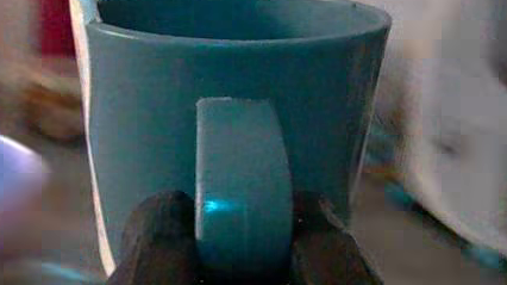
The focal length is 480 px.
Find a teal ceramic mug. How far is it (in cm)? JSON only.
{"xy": [230, 97], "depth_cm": 9.5}
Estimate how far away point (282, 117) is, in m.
0.098
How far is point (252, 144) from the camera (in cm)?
8.1
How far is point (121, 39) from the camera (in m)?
0.098
